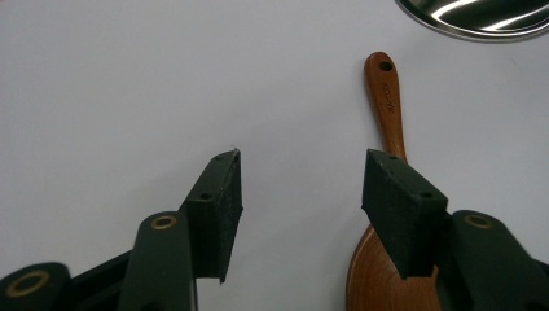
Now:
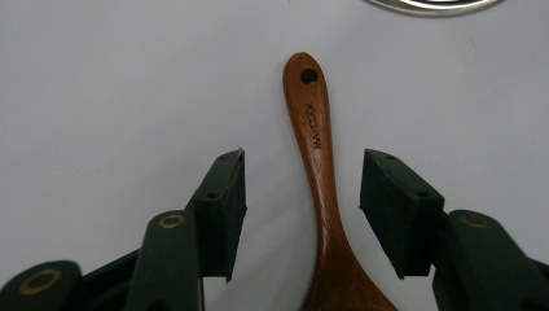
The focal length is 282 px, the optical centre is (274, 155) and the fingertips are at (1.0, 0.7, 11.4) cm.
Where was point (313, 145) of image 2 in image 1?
[388, 109]
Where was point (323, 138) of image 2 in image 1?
[395, 105]
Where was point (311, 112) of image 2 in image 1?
[386, 88]
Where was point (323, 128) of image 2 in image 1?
[395, 100]
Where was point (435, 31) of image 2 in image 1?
[484, 52]
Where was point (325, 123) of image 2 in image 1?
[397, 97]
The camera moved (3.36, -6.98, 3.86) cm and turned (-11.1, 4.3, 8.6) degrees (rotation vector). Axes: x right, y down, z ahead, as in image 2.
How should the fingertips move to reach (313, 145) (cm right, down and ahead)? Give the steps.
Same point in image 1: (388, 109)
Lens distortion: small
Without the rotation = (388, 109) rotated by (11.1, -4.3, -8.6) degrees = (357, 37)
Parallax in y = 37 - 145 = -108 px
Pixels from centre = 37 - 155 = -118 px
Depth = (focal length × move down - pixels from centre × move ahead) / parallax = (282 × (-6.98) - (-118) × 3.86) / (-108) = (-1968.36 - (-455.48)) / (-108) = -1512.88 / (-108) = 14.0 cm
Right of the camera = (x - centre x) × depth / focal length = (313 - 274) × 14.0 / 282 = 1.9 cm
Down from the camera = (y - centre y) × depth / focal length = (145 - 155) × 14.0 / 282 = -0.5 cm
From the fingertips = (right, down, depth) - fingertips = (1.9, -0.5, 14.0) - (1.0, 0.7, 11.4) = (0.9, -1.2, 2.6) cm
If I closed now, would that point be between the fingertips? no
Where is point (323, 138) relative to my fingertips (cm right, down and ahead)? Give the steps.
Same point in image 1: (395, 105)
Lens distortion: small
Without the rotation = (395, 105) rotated by (11.1, -4.3, -8.6) degrees = (364, 31)
Parallax in y = 31 - 138 = -107 px
Pixels from centre = 31 - 155 = -124 px
Depth = (focal length × move down - pixels from centre × move ahead) / parallax = (282 × (-6.98) - (-124) × 3.86) / (-107) = (-1968.36 - (-478.64)) / (-107) = -1489.72 / (-107) = 13.9 cm
Right of the camera = (x - centre x) × depth / focal length = (323 - 274) × 13.9 / 282 = 2.4 cm
Down from the camera = (y - centre y) × depth / focal length = (138 - 155) × 13.9 / 282 = -0.8 cm
From the fingertips = (right, down, depth) - fingertips = (2.4, -0.8, 13.9) - (1.0, 0.7, 11.4) = (1.4, -1.5, 2.5) cm
If I closed now, would that point be between the fingertips? no
